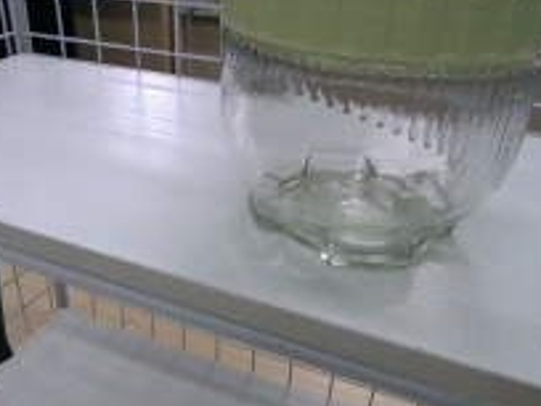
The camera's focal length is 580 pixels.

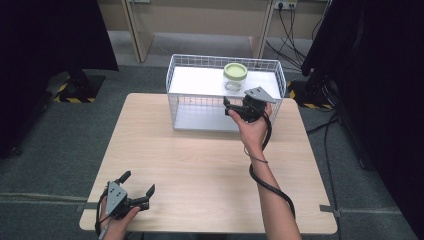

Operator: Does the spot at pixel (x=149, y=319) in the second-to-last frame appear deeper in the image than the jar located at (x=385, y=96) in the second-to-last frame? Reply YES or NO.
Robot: YES
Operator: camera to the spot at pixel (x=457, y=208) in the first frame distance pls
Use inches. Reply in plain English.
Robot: The distance from the camera to the spot at pixel (x=457, y=208) in the first frame is 5.7 inches.
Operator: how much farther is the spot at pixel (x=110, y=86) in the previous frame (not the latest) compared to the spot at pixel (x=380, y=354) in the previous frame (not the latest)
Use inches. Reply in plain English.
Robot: The difference in camera distance, the spot at pixel (x=110, y=86) in the previous frame (not the latest) minus the spot at pixel (x=380, y=354) in the previous frame (not the latest), is 5.8 inches.
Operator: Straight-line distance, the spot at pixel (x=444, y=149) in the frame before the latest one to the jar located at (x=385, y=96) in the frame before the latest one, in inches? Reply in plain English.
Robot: From the spot at pixel (x=444, y=149) in the frame before the latest one to the jar located at (x=385, y=96) in the frame before the latest one it is 0.8 inches.
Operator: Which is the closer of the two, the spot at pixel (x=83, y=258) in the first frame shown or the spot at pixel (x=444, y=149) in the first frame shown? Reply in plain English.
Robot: Between the spot at pixel (x=83, y=258) in the first frame shown and the spot at pixel (x=444, y=149) in the first frame shown, the one closer to the camera is the spot at pixel (x=444, y=149) in the first frame shown.
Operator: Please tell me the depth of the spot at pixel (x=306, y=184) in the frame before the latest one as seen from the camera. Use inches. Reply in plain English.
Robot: The spot at pixel (x=306, y=184) in the frame before the latest one is at a depth of 5.6 inches.
